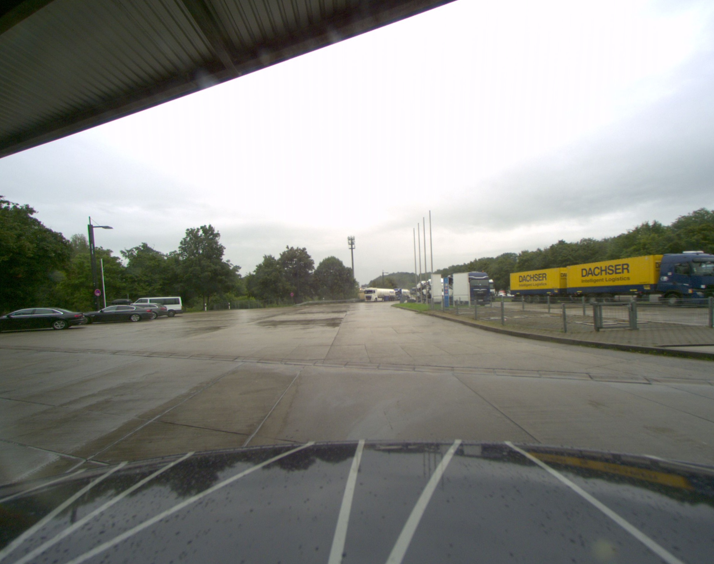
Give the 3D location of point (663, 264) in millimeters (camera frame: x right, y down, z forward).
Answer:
(22716, -1272, 20756)

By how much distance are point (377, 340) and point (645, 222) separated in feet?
165

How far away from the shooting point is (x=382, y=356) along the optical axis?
24.6 ft

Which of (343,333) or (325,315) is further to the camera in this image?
(325,315)

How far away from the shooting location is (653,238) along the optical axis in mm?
36502

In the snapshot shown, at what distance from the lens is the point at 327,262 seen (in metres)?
65.2

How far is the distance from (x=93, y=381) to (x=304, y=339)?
605cm

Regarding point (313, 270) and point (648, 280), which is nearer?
point (648, 280)

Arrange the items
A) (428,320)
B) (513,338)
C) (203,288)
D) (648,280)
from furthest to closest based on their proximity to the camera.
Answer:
1. (203,288)
2. (648,280)
3. (428,320)
4. (513,338)

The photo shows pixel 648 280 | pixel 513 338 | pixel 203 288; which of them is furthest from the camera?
pixel 203 288

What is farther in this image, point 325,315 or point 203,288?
point 203,288

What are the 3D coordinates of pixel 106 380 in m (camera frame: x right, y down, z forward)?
(-5.42, 2.14, 6.15)

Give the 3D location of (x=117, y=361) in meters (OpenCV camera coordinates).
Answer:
(-6.78, 2.27, 8.08)

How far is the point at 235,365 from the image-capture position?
723 centimetres

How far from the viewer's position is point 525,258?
2210 inches

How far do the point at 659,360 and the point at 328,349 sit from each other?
805 centimetres

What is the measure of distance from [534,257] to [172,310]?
6006cm

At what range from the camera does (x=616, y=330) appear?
9.14 meters

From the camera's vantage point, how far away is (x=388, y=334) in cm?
1164

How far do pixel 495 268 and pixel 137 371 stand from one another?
2794 inches

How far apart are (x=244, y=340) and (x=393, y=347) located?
19.7 ft

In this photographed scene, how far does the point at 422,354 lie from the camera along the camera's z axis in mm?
7651

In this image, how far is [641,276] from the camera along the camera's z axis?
871 inches
